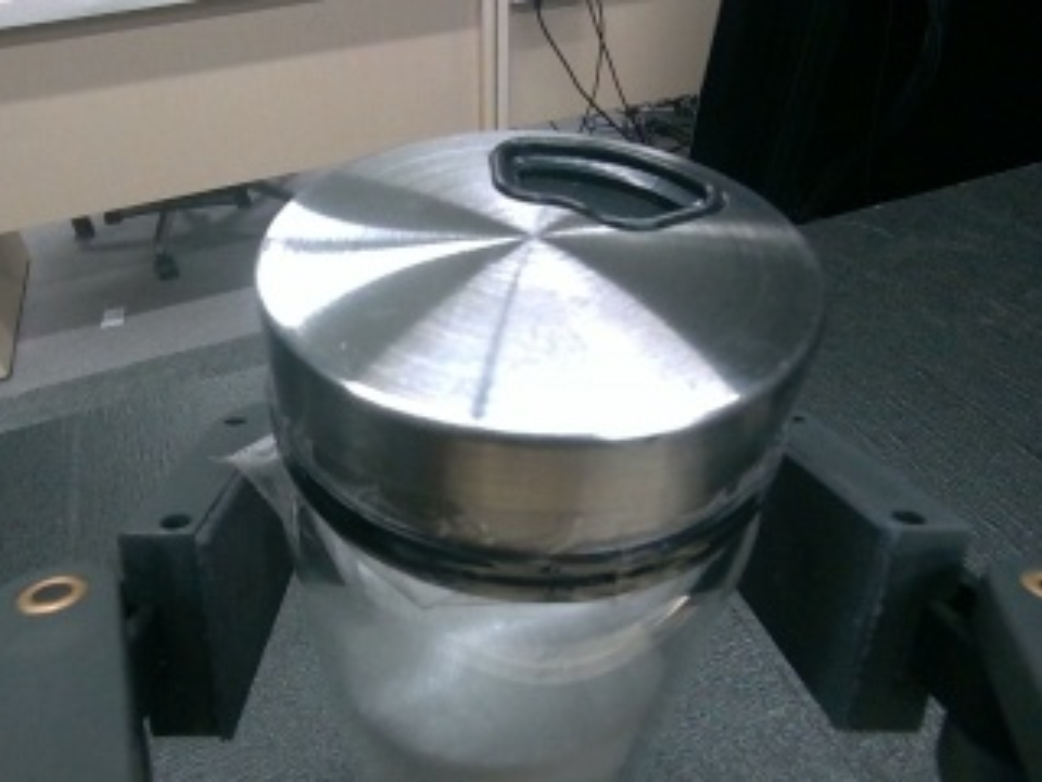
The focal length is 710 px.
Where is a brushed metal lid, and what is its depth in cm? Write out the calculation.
Position in the image: (542, 298)
Edges: (271, 343), (812, 343)
Apparent size = 812 - 271 = 541 px
Real size: about 4.6 cm
Depth = focal length * real size / apparent size = 710 * 4.6 / 541 = 6.0 cm
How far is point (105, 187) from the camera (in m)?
1.395
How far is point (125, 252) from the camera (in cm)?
189.5
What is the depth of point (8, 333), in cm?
161.3
